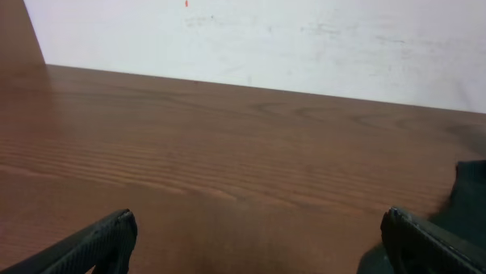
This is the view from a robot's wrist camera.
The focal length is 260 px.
**Question:** What direction, left or right, puts the gripper in line with the dark fabric at 478,216?
**Answer:** right

**Question:** What is the depth gap between the gripper fingertips and the dark fabric at 478,216, along the approach direction only? Use cm. Leave out the unit.
**Answer:** 17.9

